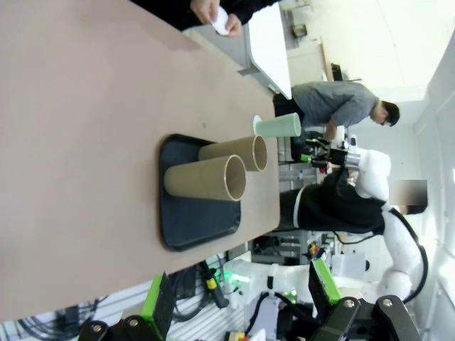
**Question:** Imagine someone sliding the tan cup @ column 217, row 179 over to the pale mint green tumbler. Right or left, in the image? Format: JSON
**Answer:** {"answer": "right"}

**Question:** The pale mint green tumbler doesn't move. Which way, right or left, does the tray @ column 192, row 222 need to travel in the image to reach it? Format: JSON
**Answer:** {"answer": "right"}

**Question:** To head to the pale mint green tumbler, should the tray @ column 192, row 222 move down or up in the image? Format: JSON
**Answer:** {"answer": "up"}

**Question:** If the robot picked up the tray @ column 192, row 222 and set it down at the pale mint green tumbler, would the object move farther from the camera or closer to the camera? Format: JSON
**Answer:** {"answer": "farther"}

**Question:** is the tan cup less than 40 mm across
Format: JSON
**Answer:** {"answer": false}

